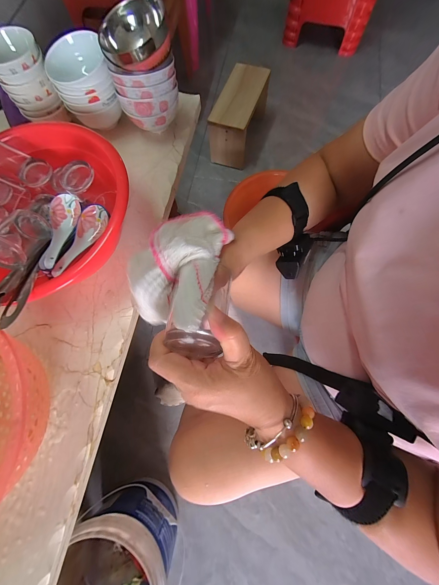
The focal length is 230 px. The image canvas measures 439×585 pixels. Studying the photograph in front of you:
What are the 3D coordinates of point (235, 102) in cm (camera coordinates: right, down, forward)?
(5.9, -71.5, 83.7)

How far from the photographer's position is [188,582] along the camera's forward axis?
618 mm

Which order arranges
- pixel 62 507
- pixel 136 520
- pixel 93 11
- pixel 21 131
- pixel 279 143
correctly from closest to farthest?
pixel 62 507 < pixel 21 131 < pixel 136 520 < pixel 93 11 < pixel 279 143

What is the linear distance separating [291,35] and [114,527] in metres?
1.982

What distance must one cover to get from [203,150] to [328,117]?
0.608 metres

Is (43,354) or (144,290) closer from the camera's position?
(144,290)

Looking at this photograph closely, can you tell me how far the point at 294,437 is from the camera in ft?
0.590

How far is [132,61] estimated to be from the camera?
0.336m

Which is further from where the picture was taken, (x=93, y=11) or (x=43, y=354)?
(x=93, y=11)

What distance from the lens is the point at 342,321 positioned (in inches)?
11.95

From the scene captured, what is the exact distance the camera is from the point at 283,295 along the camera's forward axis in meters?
0.411

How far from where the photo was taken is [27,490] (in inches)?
12.34

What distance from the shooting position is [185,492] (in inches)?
12.91

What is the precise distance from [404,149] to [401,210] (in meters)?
0.053

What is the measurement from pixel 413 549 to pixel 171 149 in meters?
0.625

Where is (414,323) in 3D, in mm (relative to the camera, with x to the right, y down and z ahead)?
(144, 23, 169)

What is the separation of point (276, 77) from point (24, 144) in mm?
1194

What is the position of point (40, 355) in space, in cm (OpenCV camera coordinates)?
(-28.9, 10.1, 36.1)

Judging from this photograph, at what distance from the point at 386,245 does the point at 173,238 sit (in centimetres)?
18.7

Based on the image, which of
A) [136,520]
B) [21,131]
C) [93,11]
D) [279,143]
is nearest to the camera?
[21,131]

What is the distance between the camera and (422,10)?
3.995 feet

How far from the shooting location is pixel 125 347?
371 millimetres

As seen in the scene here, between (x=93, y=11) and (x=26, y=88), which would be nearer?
(x=26, y=88)
